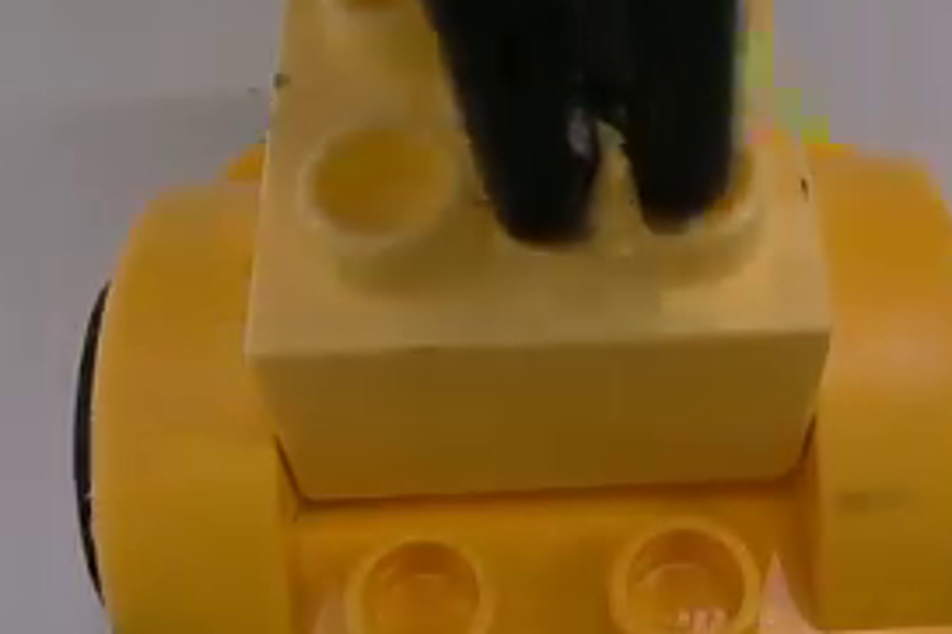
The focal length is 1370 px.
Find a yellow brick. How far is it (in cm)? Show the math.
Position in the image: (544, 404)
Edge pixels: (264, 192), (824, 252)
Span in pixels = sqrt((824 - 264)^2 + (252 - 192)^2) = 563 px
Real span: about 3.1 cm
Depth = focal length * real span / span in pixels = 1370 * 3.1 / 563 = 7.5 cm
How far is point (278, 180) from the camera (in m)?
0.077
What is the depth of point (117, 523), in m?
0.081
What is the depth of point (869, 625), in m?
0.083
